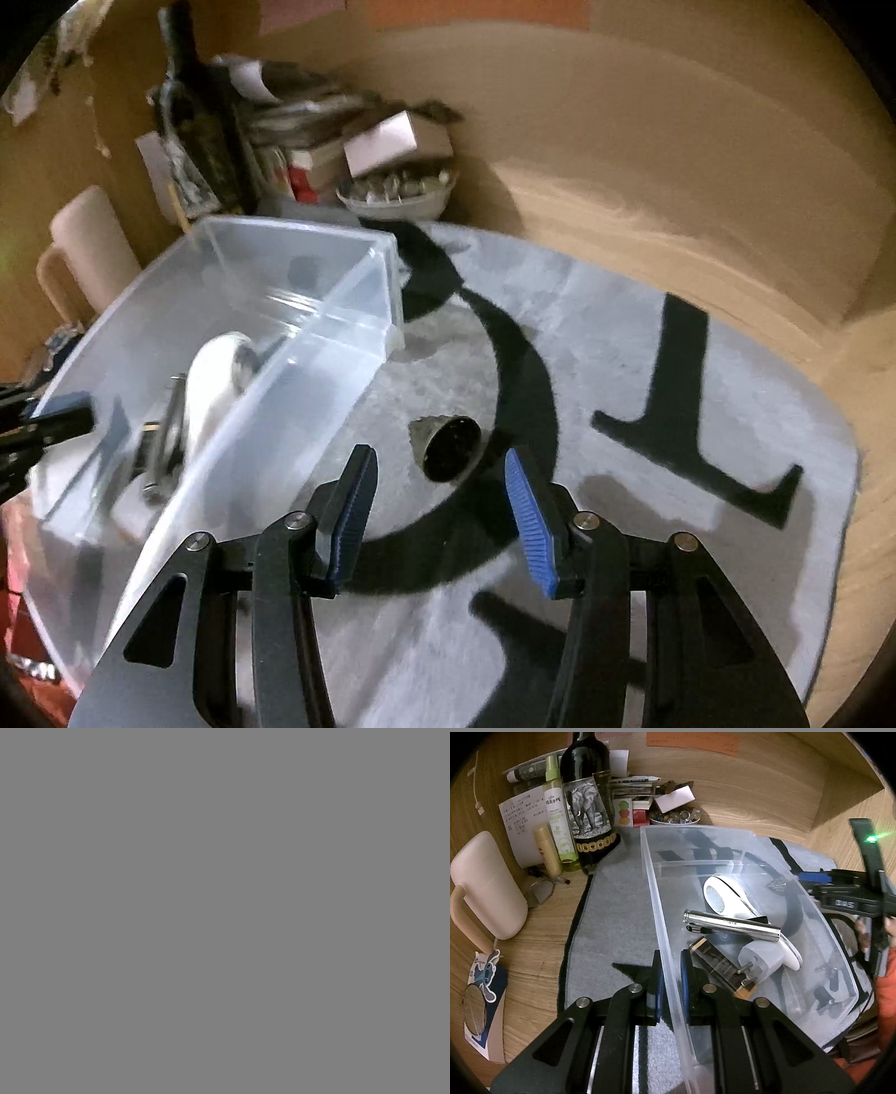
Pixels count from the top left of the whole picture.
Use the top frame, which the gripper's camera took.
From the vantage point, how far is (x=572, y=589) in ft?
0.20

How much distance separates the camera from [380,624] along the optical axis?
0.386ft

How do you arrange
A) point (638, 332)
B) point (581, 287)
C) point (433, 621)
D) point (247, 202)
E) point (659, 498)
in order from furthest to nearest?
1. point (247, 202)
2. point (581, 287)
3. point (638, 332)
4. point (659, 498)
5. point (433, 621)

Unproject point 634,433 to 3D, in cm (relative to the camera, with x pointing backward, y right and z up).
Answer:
(-16.9, 10.9, -3.5)

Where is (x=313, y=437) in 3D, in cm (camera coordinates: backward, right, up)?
(-15.6, -6.0, -3.1)

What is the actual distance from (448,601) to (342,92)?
1.390ft

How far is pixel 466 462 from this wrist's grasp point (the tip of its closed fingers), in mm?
39

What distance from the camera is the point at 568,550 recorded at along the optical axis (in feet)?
0.23

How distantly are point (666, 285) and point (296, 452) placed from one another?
0.33 meters

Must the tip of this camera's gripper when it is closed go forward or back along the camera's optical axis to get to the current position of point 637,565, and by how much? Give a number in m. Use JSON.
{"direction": "back", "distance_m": 0.066}

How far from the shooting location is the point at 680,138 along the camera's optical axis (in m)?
0.17

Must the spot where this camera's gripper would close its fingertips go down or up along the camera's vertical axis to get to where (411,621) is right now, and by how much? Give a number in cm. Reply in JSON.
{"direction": "down", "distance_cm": 7.0}

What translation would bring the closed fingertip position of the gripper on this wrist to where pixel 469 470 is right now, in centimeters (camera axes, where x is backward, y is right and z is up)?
(-3.4, 1.3, -1.2)

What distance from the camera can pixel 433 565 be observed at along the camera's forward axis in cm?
13.5

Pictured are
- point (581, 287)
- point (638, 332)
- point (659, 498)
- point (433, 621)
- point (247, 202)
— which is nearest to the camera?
point (433, 621)

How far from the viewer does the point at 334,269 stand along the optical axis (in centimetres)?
18.0

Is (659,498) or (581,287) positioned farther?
(581,287)

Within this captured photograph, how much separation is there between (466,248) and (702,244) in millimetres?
215

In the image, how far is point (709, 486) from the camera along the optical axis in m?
0.14

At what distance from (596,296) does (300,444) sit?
0.22 metres

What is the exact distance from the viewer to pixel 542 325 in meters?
0.22

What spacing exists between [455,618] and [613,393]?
0.485ft

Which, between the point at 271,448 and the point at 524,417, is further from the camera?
the point at 524,417

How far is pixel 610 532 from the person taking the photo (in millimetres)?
69

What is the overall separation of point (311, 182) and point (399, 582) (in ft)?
1.03

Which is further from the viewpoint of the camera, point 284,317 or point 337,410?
point 284,317

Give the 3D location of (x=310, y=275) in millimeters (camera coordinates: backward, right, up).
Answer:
(-193, -78, 58)
